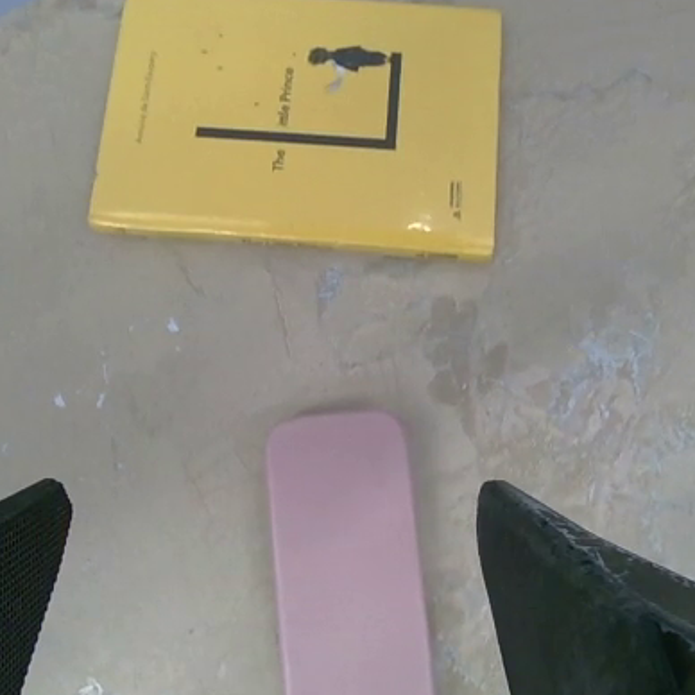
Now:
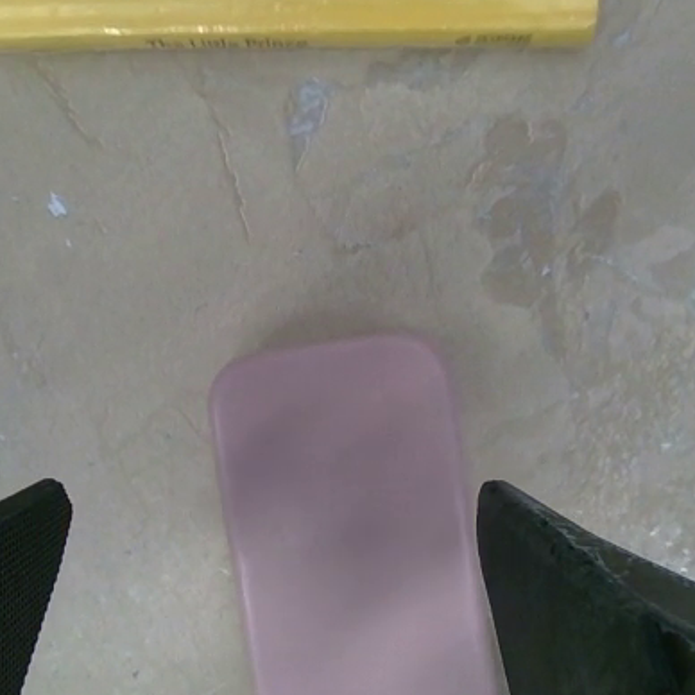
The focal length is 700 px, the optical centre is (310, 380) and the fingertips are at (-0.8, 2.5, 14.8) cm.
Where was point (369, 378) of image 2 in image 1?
[361, 437]
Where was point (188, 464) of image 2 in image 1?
[241, 490]
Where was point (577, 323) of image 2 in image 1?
[482, 417]
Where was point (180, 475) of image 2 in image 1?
[234, 497]
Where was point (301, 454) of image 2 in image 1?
[319, 480]
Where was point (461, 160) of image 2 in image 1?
[417, 319]
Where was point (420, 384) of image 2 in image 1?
[392, 444]
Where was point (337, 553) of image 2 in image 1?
[337, 543]
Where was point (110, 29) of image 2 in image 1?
[219, 231]
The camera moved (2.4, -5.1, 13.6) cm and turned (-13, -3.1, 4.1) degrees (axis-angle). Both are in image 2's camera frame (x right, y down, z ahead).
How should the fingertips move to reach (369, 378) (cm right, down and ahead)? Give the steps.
Match in image 1: (361, 437)
Lens distortion: small
Without the rotation = (361, 437) rotated by (13, 3.1, -4.1) degrees = (398, 272)
Parallax in y = 272 - 378 = -106 px
Pixels from centre = 272 - 380 = -108 px
Depth = (focal length × move down - pixels from centre × move ahead) / parallax = (700 × (-5.1) - (-108) × 13.6) / (-106) = (-3570 - (-1468.8)) / (-106) = -2101.2 / (-106) = 19.8 cm
Right of the camera = (x - centre x) × depth / focal length = (369 - 310) × 19.8 / 700 = 1.7 cm
Down from the camera = (y - centre y) × depth / focal length = (378 - 380) × 19.8 / 700 = -0.1 cm
From the fingertips = (right, down, depth) - fingertips = (1.7, -0.1, 19.8) - (-0.8, 2.5, 14.8) = (2.5, -2.6, 5.0) cm
Would closing now pinch that exact spot? no
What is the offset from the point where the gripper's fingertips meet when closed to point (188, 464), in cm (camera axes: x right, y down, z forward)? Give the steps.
Match in image 1: (241, 490)
Lens distortion: small
Without the rotation = (241, 490) rotated by (13, 3.1, -4.1) degrees = (282, 333)
Parallax in y = 333 - 464 = -131 px
Pixels from centre = 333 - 380 = -47 px
Depth = (focal length × move down - pixels from centre × move ahead) / parallax = (700 × (-5.1) - (-47) × 13.6) / (-131) = (-3570 - (-639.2)) / (-131) = -2930.8 / (-131) = 22.4 cm
Right of the camera = (x - centre x) × depth / focal length = (188 - 310) × 22.4 / 700 = -3.9 cm
Down from the camera = (y - centre y) × depth / focal length = (464 - 380) × 22.4 / 700 = 2.7 cm
From the fingertips = (right, down, depth) - fingertips = (-3.9, 2.7, 22.4) - (-0.8, 2.5, 14.8) = (-3.1, 0.2, 7.6) cm
Would closing now pinch that exact spot? no
